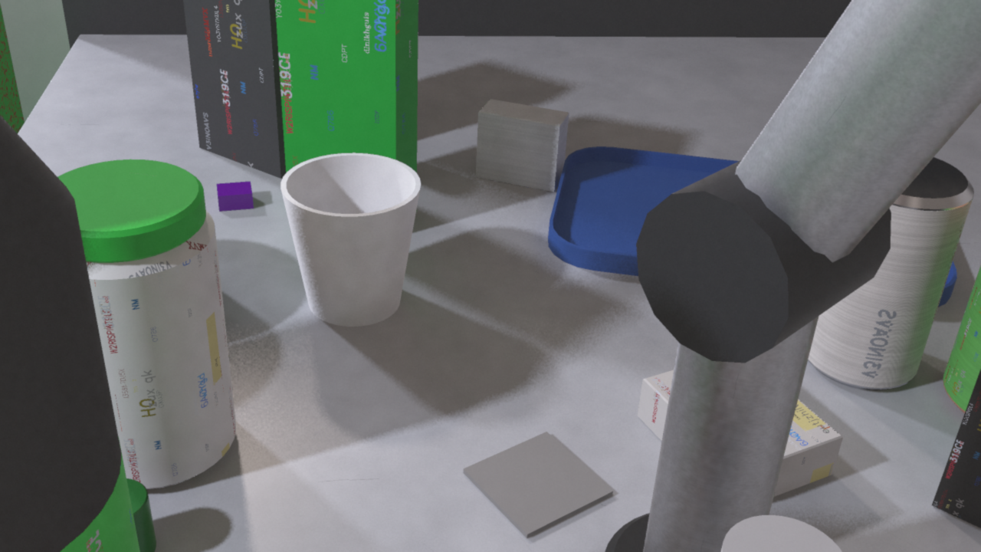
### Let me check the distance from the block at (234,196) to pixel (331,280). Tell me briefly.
It's about 16.6 centimeters.

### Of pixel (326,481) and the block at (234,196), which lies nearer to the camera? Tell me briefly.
The closer one is pixel (326,481).

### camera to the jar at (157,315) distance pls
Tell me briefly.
Roughly 45.3 centimeters from the viewpoint.

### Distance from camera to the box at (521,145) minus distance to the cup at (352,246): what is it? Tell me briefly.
Roughly 18.5 centimeters.

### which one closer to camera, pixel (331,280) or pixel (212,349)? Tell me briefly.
Pixel (212,349) is in front.

